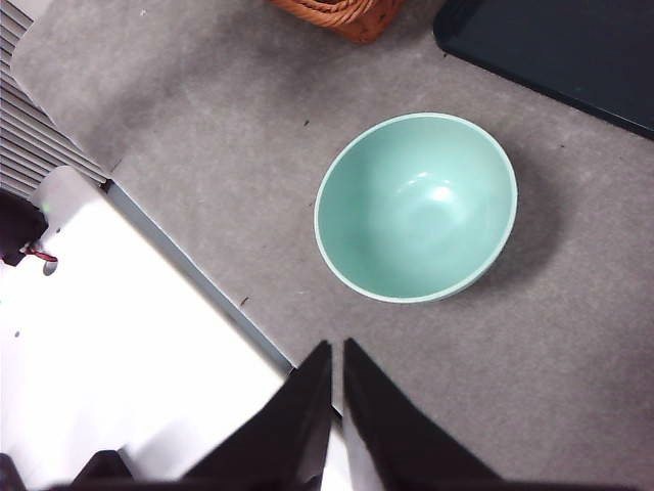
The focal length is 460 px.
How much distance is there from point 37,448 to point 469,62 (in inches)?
18.58

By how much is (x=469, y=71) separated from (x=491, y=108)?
0.126 ft

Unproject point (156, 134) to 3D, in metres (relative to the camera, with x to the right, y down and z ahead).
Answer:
(-0.177, -0.109, 0.460)

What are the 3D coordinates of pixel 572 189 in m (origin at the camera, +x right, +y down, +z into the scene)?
(0.150, -0.034, 0.292)

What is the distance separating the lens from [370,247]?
316 millimetres

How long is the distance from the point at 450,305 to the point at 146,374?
24.5 centimetres

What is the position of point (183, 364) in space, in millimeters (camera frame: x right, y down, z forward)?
(-118, 94, 360)

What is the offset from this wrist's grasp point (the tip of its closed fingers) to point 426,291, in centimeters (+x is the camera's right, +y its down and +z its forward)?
(5.6, 0.0, 16.5)

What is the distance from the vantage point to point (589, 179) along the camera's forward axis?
0.290 metres

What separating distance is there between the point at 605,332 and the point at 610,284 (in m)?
0.028

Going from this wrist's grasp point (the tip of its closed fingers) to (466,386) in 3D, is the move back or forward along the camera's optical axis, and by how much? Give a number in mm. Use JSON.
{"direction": "forward", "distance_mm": 155}

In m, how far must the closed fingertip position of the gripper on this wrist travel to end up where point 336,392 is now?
0.195

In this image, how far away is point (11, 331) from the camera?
44.8cm

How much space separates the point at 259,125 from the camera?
1.351 ft

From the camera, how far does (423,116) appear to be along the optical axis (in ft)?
0.911

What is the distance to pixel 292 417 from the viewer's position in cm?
8.2

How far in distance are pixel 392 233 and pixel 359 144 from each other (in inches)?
2.68

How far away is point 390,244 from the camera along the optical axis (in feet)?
1.057

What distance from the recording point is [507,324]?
281 mm

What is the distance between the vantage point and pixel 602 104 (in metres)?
0.296

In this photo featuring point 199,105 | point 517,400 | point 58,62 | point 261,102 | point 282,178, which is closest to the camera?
point 517,400

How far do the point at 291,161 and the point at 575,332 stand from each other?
9.57 inches

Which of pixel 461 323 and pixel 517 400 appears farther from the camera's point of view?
pixel 461 323

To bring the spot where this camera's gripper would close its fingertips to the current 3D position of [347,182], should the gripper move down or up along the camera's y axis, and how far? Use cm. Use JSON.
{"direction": "up", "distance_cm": 7.1}

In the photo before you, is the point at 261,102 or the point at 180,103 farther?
the point at 180,103

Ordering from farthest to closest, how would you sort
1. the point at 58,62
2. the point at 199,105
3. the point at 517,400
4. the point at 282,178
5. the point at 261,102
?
the point at 58,62 > the point at 199,105 > the point at 261,102 > the point at 282,178 > the point at 517,400

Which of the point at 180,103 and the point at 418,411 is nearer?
the point at 418,411
